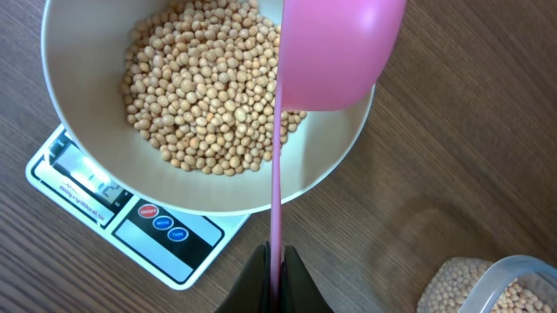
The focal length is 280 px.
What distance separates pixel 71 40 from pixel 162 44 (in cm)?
5.0

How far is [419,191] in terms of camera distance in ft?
0.893

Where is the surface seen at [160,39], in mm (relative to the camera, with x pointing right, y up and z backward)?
(-73, 74, -179)

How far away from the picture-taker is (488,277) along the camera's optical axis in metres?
0.205

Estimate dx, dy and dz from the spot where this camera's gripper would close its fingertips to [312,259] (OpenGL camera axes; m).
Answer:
(0.033, -0.058, -0.157)

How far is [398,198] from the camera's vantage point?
268mm

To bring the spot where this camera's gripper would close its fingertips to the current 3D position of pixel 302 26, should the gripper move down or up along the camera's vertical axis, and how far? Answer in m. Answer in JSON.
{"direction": "up", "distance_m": 0.080}

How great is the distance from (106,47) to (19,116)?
11.4cm

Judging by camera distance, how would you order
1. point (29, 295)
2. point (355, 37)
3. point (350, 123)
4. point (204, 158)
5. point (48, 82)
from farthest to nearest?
point (29, 295)
point (204, 158)
point (350, 123)
point (48, 82)
point (355, 37)

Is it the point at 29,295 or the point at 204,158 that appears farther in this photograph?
the point at 29,295

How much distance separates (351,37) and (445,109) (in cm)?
23.2

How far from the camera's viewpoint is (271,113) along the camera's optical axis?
0.643 ft

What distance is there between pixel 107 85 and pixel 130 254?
0.413 ft

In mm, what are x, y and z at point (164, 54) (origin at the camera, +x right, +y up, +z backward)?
(-72, 66, -182)

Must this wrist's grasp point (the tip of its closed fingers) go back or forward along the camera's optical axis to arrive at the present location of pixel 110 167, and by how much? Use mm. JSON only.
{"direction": "forward", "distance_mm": 41}

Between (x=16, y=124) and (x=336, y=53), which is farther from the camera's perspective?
(x=16, y=124)

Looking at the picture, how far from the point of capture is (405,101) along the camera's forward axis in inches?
10.74

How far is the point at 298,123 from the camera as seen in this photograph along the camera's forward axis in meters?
0.208

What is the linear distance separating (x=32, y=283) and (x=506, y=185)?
43.7cm

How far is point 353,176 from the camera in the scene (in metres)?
0.261

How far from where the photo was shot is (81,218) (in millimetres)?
208

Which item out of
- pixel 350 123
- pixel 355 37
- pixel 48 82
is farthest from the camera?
pixel 350 123

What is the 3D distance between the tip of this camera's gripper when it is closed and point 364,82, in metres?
0.075

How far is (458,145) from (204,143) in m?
0.250

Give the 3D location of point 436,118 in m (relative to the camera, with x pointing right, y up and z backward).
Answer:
(0.160, 0.037, -0.278)

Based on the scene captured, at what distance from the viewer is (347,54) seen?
10.1 centimetres

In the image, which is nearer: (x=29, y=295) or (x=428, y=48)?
(x=29, y=295)
